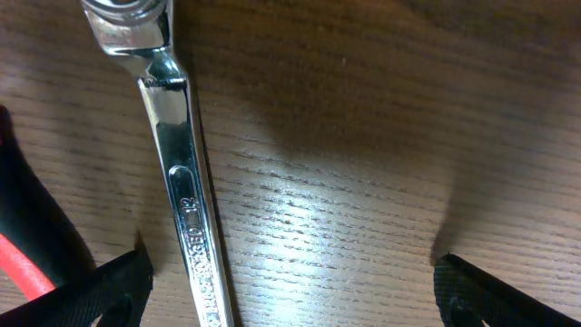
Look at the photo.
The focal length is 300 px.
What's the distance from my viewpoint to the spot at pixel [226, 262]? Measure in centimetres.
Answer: 9.7 cm
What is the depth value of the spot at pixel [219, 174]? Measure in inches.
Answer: 3.2 in
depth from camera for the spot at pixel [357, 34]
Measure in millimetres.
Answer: 66 mm
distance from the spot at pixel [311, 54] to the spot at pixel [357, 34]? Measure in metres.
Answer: 0.011 m
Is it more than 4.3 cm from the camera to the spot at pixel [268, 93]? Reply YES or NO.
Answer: YES
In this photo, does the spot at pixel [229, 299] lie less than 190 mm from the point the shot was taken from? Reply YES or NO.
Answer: YES
